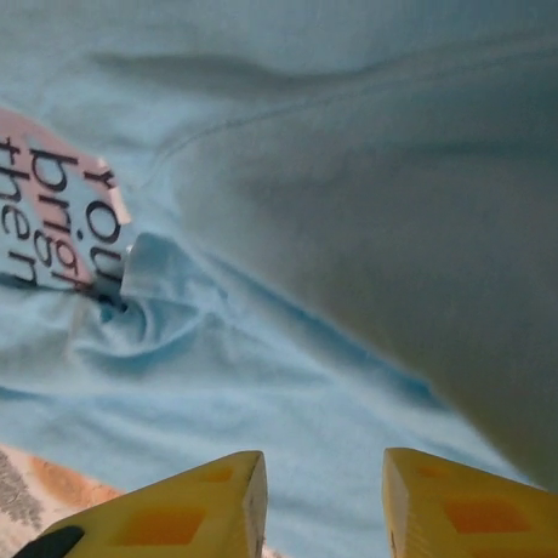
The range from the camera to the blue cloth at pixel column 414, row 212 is 8.8 centimeters.
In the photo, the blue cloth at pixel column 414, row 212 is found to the right of the gripper.
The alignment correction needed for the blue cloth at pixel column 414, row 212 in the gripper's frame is 1.7 centimeters to the right and 4.7 centimeters up.
